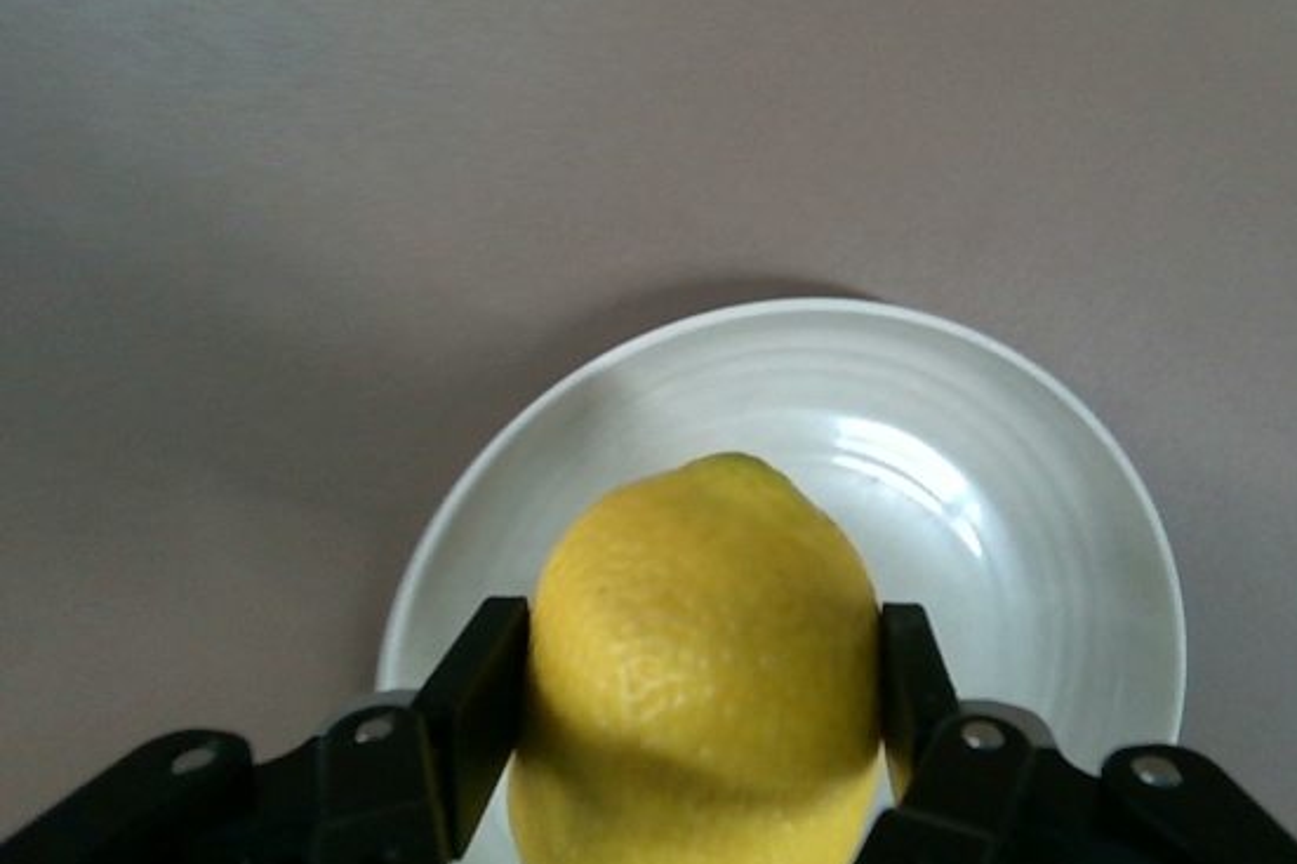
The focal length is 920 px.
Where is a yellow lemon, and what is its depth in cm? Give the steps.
Location: (702, 658)
Endpoints: (528, 667), (876, 667)
Size in pixels = 876 - 528 = 348 px
Actual size ≈ 5.5 cm
Distance from the camera = focal length · actual size / size in pixels = 920 · 5.5 / 348 = 14.5 cm
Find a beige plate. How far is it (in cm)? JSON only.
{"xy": [1011, 504], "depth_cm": 23.8}
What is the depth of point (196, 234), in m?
0.21
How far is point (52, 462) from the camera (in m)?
0.21
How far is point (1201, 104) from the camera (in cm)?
25.0
